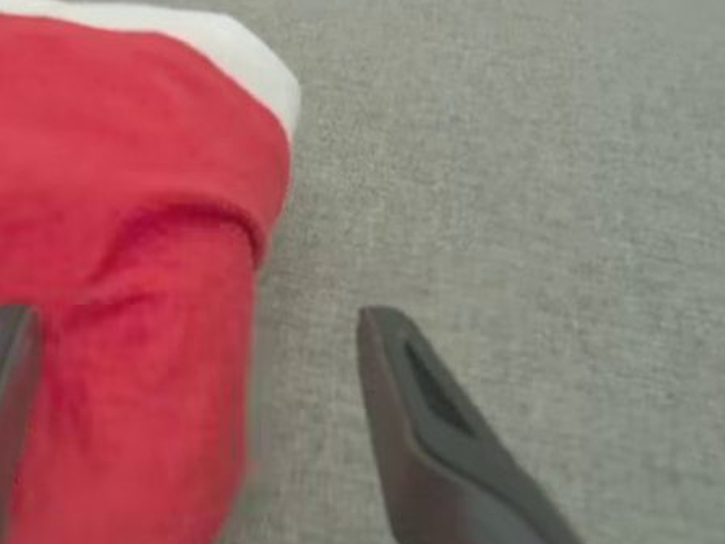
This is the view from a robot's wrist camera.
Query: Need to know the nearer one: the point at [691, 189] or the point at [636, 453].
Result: the point at [636, 453]
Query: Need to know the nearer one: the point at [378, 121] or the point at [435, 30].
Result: the point at [378, 121]
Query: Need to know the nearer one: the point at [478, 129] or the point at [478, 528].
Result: the point at [478, 528]
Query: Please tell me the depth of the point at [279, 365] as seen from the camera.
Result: 143mm
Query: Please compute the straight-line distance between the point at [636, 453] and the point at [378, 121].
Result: 93mm
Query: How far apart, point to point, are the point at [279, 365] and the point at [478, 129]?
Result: 86mm
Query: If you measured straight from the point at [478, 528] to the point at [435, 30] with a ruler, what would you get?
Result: 186mm
